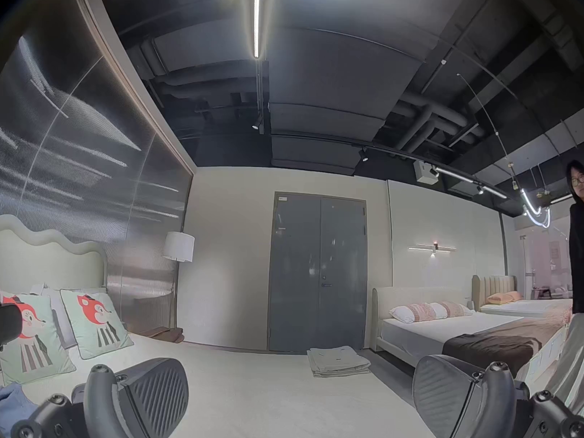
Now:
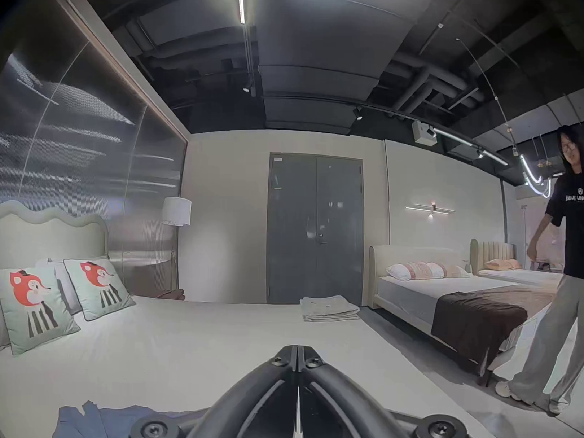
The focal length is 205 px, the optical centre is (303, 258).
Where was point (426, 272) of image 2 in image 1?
[430, 313]
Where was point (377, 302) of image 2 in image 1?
[380, 345]
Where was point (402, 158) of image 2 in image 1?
[404, 198]
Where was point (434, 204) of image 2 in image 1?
[436, 243]
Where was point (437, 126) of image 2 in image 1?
[439, 164]
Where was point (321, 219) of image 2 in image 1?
[324, 258]
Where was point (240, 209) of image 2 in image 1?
[243, 248]
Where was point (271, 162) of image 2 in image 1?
[276, 201]
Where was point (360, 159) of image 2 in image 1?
[364, 200]
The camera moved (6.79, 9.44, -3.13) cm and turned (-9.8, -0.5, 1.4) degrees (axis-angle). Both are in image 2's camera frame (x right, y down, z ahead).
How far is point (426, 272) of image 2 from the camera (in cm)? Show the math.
Same point in image 1: (430, 313)
Lens distortion: too large to triangulate
Depth by eye ≈ 249.0 cm
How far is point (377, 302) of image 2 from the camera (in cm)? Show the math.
Same point in image 1: (380, 345)
Lens distortion: too large to triangulate
Depth by eye ≈ 273.2 cm
